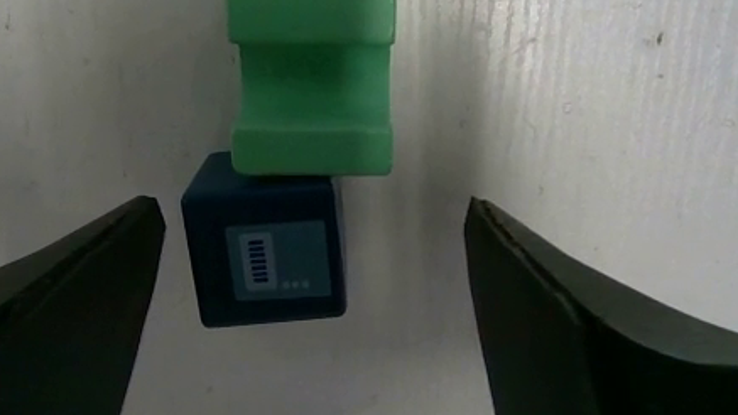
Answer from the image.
### How far from the tips of my gripper is the dark blue cube at (265, 260)? [centimetres] Round it.
2

